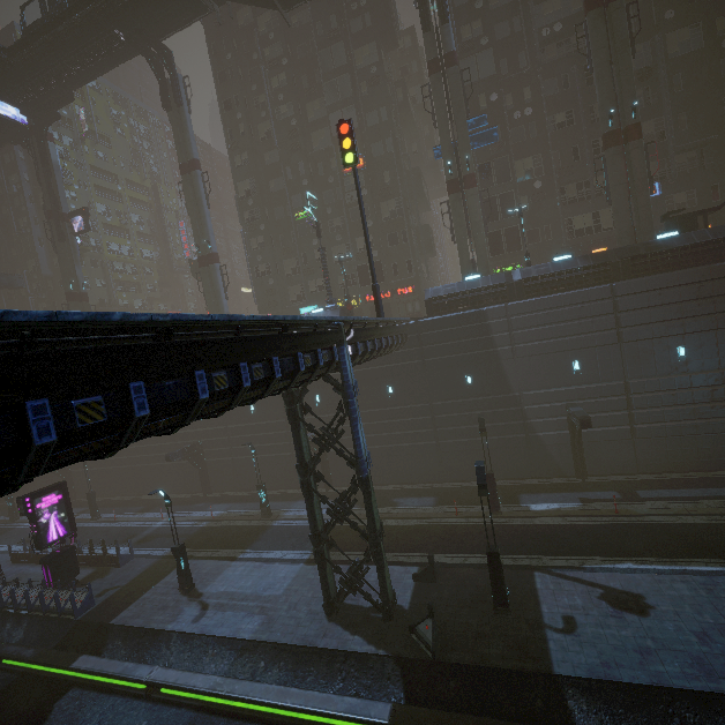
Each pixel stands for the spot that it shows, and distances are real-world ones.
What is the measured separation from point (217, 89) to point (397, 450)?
139 ft

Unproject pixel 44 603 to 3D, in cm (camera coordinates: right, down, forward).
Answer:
(-1671, 1264, 1939)

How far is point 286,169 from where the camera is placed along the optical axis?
38.5 m

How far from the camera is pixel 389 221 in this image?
3721 cm

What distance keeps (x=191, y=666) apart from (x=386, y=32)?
49980 mm

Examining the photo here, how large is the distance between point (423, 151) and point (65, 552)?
5137 centimetres

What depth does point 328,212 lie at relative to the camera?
3903 cm

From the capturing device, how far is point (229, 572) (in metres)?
20.3

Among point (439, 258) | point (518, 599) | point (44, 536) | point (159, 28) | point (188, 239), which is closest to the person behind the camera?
point (518, 599)

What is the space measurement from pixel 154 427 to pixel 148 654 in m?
16.5

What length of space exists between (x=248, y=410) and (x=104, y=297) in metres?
41.0

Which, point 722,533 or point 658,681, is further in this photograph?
point 722,533

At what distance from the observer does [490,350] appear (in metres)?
24.9

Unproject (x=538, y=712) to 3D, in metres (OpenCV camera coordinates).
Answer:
(5.31, 10.56, 11.19)

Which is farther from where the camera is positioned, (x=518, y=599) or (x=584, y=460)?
(x=584, y=460)

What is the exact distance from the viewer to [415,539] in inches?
798

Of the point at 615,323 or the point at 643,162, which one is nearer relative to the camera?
the point at 615,323

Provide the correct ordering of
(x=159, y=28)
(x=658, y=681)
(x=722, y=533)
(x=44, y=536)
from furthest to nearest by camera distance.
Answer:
1. (x=159, y=28)
2. (x=44, y=536)
3. (x=722, y=533)
4. (x=658, y=681)

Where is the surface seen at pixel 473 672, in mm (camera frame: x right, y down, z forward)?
(3674, 10231, 12242)

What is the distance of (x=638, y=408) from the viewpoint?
22.6m

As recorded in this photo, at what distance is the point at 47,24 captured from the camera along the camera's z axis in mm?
30894

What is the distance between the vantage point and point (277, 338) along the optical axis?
943cm

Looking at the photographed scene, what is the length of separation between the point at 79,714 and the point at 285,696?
345 inches
